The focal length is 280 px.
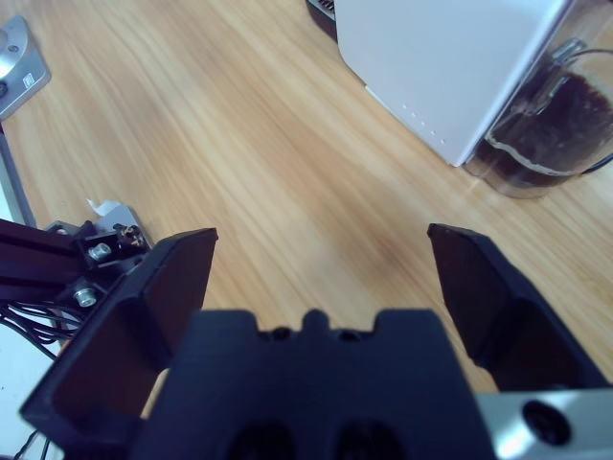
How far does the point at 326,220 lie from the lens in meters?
0.264

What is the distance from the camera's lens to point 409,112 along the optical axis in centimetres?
25.4

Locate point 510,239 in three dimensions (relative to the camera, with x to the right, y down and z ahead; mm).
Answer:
(162, -4, 236)

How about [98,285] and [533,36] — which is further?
[98,285]

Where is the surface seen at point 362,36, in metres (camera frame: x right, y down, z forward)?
(0.041, -0.175, 0.240)

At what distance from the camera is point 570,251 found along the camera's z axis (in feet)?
0.742

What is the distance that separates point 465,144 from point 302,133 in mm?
151

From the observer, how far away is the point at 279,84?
30.7 centimetres

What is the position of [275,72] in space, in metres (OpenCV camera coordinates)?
(-0.043, -0.188, 0.311)

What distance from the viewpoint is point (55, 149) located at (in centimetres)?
33.7

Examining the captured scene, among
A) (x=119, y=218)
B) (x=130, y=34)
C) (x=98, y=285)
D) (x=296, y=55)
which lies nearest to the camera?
(x=98, y=285)

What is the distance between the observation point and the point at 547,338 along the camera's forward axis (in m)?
0.065

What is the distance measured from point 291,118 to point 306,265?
0.156 meters

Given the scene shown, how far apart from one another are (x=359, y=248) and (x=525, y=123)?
0.144 m

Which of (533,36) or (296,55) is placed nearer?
(533,36)

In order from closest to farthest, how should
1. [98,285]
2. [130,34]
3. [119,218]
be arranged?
[98,285], [119,218], [130,34]

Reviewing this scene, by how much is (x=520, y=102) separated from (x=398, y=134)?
0.113 m

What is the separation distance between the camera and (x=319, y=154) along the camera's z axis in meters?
0.281

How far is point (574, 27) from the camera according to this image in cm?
11.8

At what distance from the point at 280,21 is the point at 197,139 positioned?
0.556 ft

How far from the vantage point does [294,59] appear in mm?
311

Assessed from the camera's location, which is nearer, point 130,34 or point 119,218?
point 119,218

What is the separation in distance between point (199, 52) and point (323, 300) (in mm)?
325
